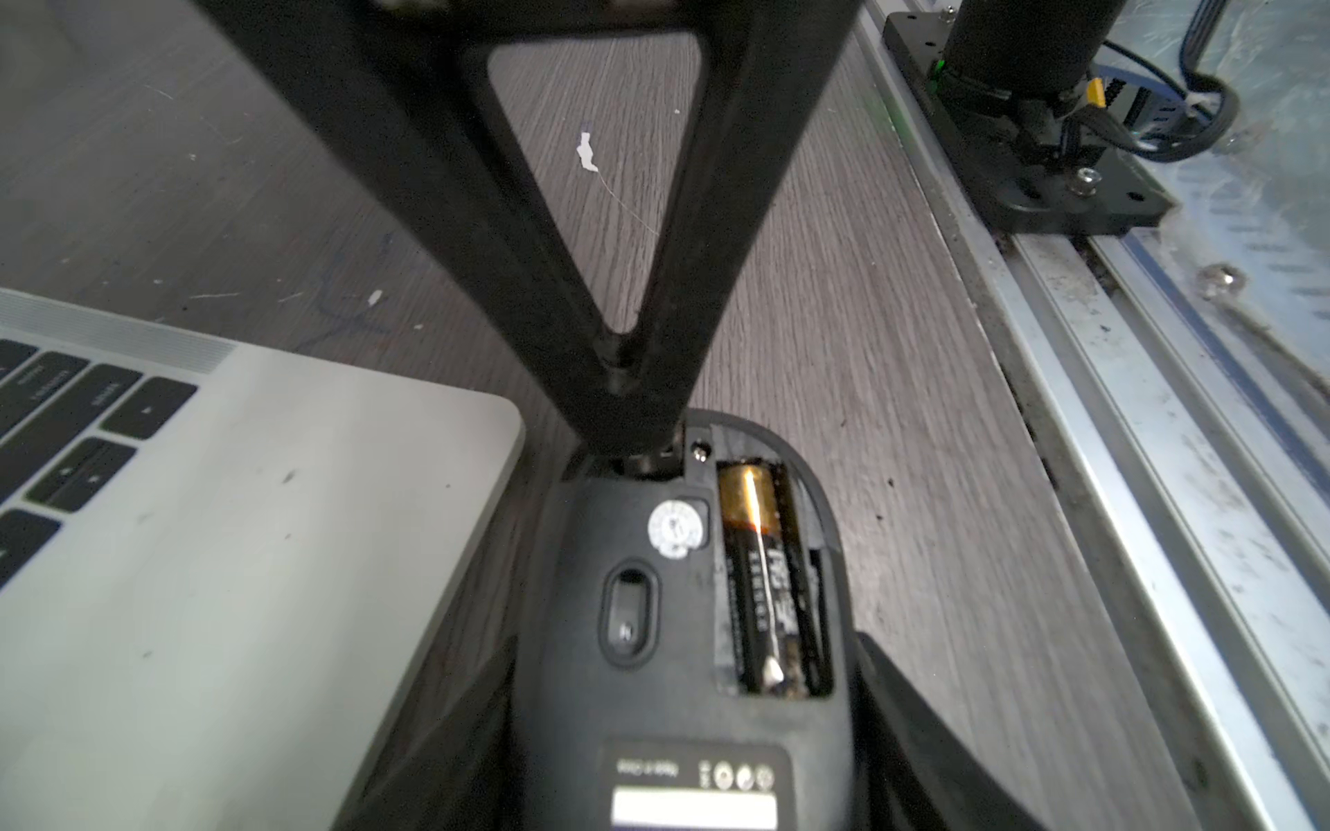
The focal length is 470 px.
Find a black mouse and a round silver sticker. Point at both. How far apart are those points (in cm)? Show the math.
Black mouse: pixel (589, 691), depth ≈ 7.0 cm
Round silver sticker: pixel (676, 528), depth ≈ 8.3 cm
Gap across the image ≈ 2.3 cm
Depth gap = 8.3 − 7.0 = 1.3 cm
Distance = √(gap across the image² + depth gap²) = √(2.3² + 1.3²) = 2.6 cm
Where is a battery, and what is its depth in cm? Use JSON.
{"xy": [763, 575], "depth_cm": 8.0}
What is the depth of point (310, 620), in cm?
9.8
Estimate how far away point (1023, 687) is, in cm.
10.0
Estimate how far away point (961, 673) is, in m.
0.10
